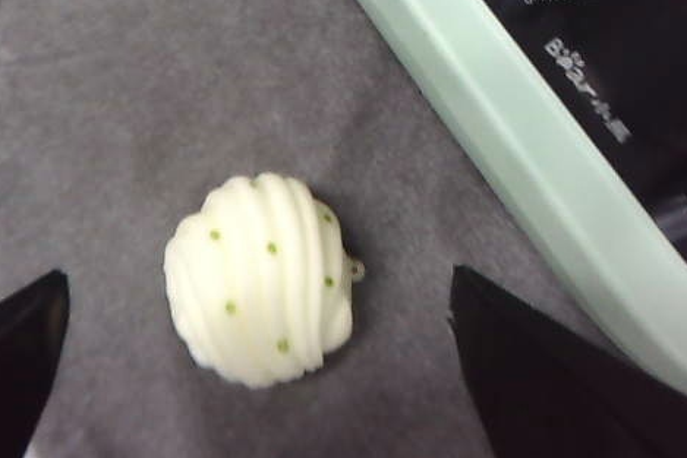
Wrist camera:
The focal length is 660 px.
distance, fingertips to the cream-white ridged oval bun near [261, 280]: 4.1 cm
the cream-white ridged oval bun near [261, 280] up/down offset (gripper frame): down by 2.1 cm
